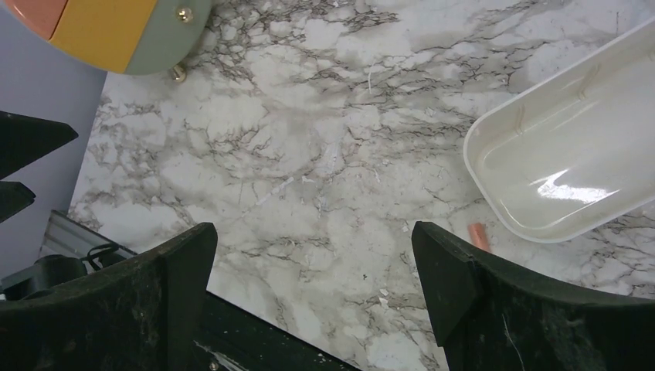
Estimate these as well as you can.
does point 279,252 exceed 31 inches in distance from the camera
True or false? False
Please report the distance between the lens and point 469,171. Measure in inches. 11.8 inches
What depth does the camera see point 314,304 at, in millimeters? 372 millimeters
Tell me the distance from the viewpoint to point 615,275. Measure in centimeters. 26.2 centimeters
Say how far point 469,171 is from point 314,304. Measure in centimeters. 21.5 centimeters
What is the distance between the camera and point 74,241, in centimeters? 58.4 centimeters
